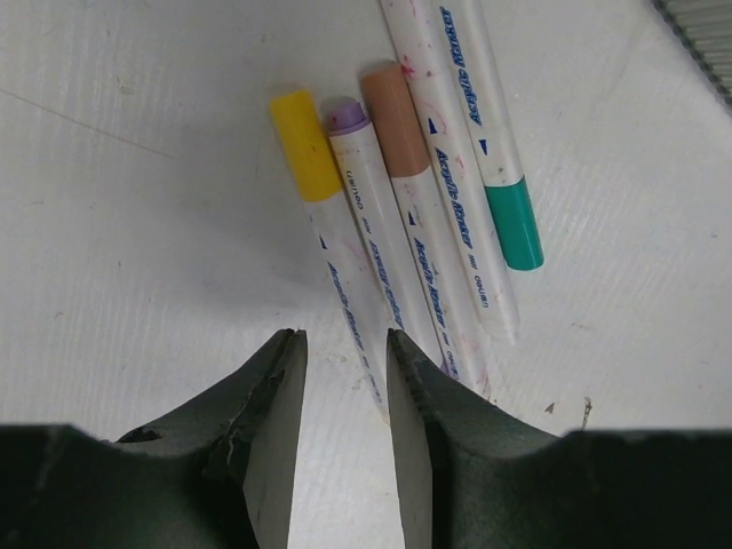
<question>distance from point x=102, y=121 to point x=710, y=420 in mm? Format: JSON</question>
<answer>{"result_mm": 256}</answer>
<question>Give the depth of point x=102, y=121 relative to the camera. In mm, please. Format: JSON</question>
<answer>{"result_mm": 139}</answer>
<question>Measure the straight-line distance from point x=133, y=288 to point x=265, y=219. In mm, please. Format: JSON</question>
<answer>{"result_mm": 49}</answer>
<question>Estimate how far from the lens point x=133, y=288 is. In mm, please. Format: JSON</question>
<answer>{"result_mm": 158}</answer>
